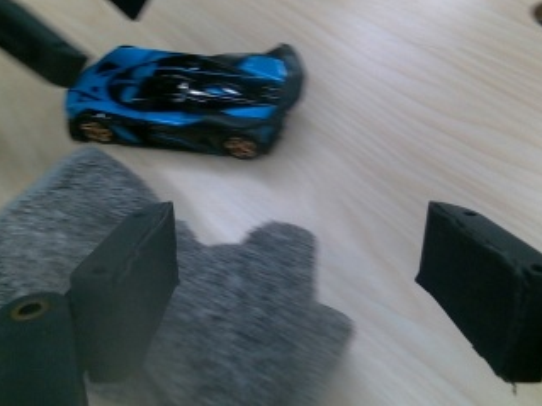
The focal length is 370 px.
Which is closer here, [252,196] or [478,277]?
[478,277]

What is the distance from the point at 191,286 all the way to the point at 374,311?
8.5cm

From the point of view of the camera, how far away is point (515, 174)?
0.691 feet

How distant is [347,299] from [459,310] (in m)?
0.094

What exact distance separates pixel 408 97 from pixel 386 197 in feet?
0.272

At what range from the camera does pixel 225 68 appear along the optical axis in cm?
22.0

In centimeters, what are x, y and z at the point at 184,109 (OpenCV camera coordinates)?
(-4.9, -5.3, 20.8)

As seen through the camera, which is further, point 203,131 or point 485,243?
point 203,131

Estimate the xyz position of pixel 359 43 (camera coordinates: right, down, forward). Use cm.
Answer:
(6.6, -12.0, 27.7)

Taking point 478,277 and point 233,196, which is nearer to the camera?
point 478,277

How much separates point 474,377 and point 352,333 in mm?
54

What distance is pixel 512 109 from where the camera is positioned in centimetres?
23.7

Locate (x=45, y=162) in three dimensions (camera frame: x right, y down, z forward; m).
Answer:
(-0.138, -0.025, 0.223)

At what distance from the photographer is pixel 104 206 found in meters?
0.164

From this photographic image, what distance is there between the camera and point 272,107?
0.203 meters

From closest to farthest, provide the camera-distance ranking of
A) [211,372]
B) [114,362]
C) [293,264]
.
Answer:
1. [114,362]
2. [211,372]
3. [293,264]

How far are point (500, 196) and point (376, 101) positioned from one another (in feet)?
0.310

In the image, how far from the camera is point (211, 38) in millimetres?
284

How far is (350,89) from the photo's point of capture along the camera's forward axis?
251 mm

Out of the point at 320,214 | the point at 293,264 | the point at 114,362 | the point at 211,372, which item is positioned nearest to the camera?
the point at 114,362

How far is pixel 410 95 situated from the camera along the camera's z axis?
24.6cm

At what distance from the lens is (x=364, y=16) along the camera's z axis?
0.295 m

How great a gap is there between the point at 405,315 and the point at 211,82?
0.162 m
